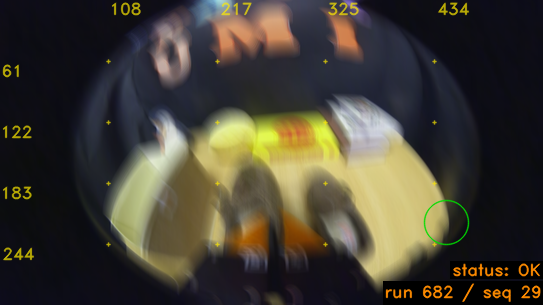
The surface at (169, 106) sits 0.61 metres from the camera.
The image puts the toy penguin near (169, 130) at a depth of 0.43 metres.
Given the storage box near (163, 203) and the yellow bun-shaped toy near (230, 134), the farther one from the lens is the yellow bun-shaped toy.
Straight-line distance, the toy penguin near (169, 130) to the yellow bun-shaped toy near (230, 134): 0.30 metres.
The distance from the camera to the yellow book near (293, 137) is 0.43 metres.
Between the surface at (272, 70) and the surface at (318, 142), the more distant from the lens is the surface at (272, 70).
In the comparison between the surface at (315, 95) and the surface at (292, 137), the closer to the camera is the surface at (292, 137).
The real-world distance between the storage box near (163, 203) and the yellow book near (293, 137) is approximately 0.40 metres.
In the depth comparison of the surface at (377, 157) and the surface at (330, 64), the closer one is the surface at (377, 157).
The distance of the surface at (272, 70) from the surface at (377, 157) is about 0.56 metres.
